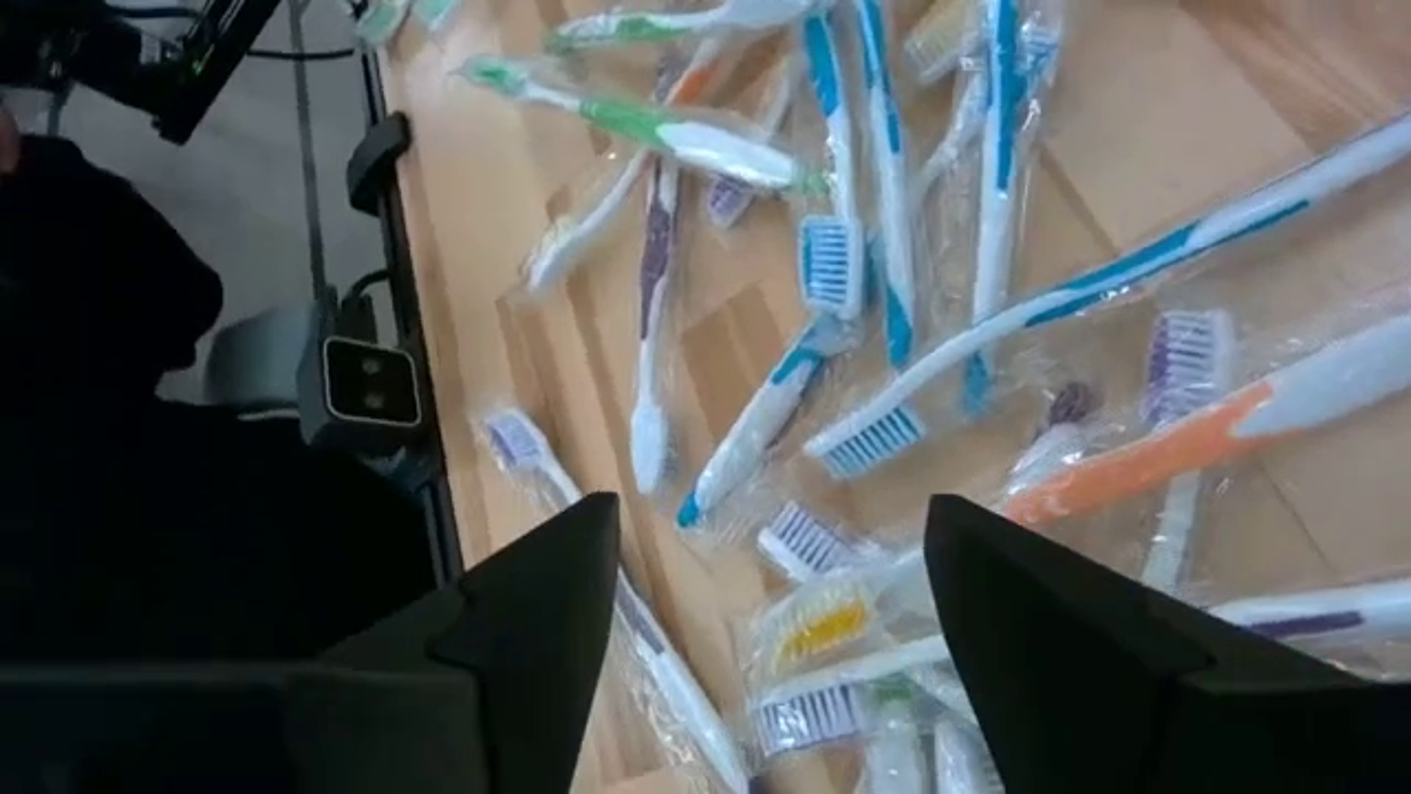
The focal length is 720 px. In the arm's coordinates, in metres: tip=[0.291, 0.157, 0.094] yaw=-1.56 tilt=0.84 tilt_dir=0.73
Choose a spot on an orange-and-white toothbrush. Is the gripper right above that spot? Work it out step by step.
Orange-and-white toothbrush: pixel (1354, 373)
Spot straight below the gripper: (978, 545)
Error right in the image: about 0.080 m
Error up in the image: about 0.033 m
Image right, in the arm's axes = (cos(yaw), sin(yaw)) = (cos(-1.56), sin(-1.56)) = (0.011, -1.000)
Image up, in the arm's axes = (-sin(yaw), cos(yaw)) = (1.000, 0.011)
Move = error right * image right + error up * image up = 0.080 * (0.011, -1.000) + 0.033 * (1.000, 0.011) = (0.034, -0.080) m
New position = tip + move = (0.291, 0.157) + (0.034, -0.080) = (0.325, 0.077) m
Distance to move = sqrt(0.034^2 + (-0.080)^2) = 0.087 m
Lined up (within 0.02 m)? 0.087 >= 0.02, so no
